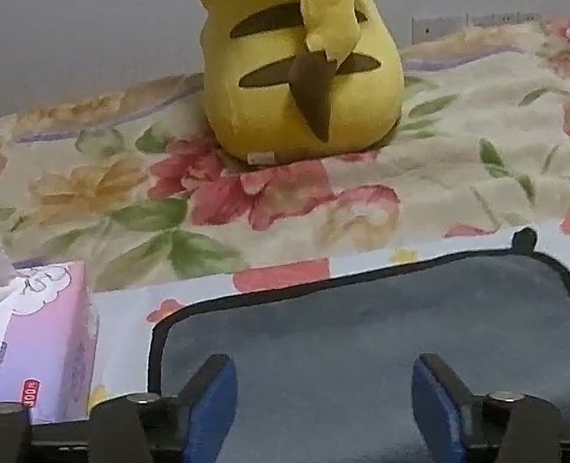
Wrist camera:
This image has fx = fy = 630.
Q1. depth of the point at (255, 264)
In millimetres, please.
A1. 545 millimetres.

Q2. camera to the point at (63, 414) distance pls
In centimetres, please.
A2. Maybe 32.8 centimetres.

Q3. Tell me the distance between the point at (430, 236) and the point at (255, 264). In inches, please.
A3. 6.2 inches or so.

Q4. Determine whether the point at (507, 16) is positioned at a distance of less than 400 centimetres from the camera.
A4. Yes.

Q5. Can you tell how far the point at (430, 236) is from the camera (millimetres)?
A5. Roughly 549 millimetres.

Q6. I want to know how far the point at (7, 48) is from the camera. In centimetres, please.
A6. Its depth is about 152.7 centimetres.

